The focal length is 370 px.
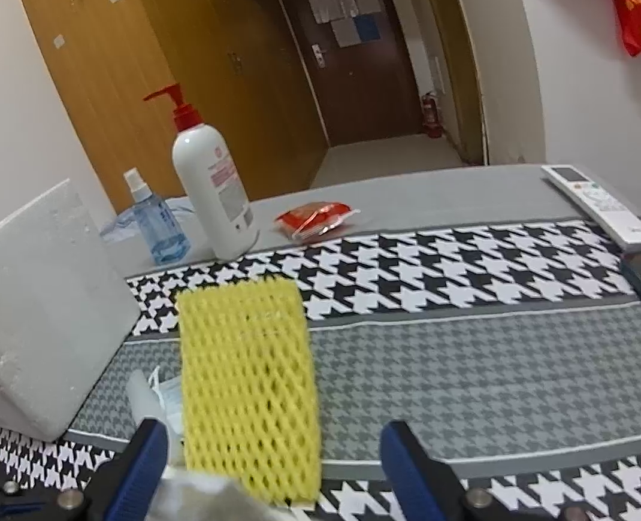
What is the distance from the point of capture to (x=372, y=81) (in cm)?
340.3

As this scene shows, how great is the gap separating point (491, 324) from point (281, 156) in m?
2.251

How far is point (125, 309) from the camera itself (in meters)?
0.320

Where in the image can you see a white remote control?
(596,203)

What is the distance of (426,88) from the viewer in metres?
3.330

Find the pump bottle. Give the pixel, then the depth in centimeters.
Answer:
(213, 185), 35.2 centimeters

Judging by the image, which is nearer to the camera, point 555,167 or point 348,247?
point 348,247

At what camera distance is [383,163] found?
2958 mm

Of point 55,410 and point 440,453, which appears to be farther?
point 55,410

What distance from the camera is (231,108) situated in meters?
1.702

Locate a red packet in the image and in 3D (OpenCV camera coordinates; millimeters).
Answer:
[315,218], at (-5, -42, 370)

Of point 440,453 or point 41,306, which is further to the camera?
point 41,306

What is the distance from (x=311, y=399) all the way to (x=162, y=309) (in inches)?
9.23

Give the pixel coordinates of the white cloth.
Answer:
(243, 515)

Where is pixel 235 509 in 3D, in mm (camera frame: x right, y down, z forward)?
(-30, 93, 112)

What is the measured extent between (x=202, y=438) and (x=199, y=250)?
31.2 cm

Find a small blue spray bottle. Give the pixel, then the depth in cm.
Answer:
(153,221), 41.5 cm

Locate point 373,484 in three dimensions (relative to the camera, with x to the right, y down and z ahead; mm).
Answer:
(28, 104, 150)

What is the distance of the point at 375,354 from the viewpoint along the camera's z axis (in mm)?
225

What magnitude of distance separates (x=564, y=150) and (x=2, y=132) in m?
2.070

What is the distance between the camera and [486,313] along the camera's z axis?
23.2 cm

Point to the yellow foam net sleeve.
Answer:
(249,383)

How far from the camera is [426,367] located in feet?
0.676
